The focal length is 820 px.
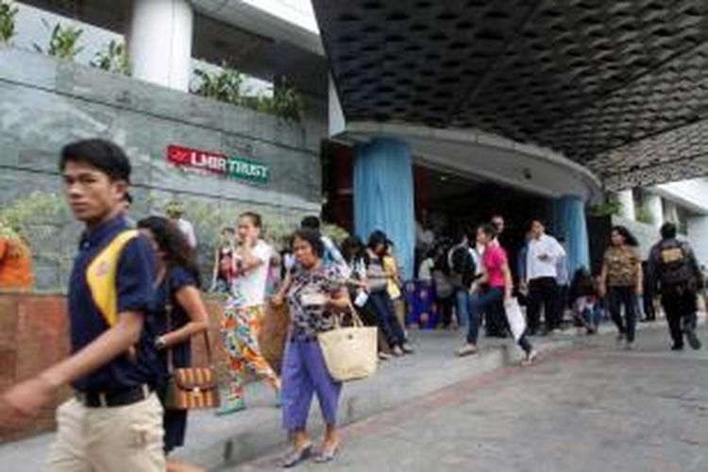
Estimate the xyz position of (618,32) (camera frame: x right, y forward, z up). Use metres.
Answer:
(4.23, 13.02, 3.25)

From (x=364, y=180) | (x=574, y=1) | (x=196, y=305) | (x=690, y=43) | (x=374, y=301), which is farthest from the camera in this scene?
(x=364, y=180)

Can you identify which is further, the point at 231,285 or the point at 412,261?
the point at 412,261

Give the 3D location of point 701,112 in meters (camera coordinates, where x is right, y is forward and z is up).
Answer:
(8.03, 18.84, 2.85)

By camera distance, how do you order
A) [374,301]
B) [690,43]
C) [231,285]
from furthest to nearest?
[690,43]
[374,301]
[231,285]

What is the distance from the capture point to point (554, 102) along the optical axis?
16.3 m

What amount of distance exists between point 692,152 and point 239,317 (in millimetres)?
21283

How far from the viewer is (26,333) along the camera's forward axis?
5.98m

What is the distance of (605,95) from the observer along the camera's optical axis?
1631 centimetres

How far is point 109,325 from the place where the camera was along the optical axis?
2521 mm

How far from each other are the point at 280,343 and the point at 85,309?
579 centimetres

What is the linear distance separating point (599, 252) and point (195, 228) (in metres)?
16.0

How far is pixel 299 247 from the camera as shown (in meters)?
5.68

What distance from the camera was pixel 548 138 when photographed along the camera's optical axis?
63.2 ft

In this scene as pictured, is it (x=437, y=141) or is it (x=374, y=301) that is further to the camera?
(x=437, y=141)

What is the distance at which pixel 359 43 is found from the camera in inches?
498

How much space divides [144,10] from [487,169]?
986 cm

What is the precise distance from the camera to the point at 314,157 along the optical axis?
15211 mm

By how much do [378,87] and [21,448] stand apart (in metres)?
10.1

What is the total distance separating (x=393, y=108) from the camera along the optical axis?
15.7 m

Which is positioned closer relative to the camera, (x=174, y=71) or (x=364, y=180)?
(x=174, y=71)

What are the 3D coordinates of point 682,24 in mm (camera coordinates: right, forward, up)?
(5270, 13070, 3395)

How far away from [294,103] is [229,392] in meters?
8.73
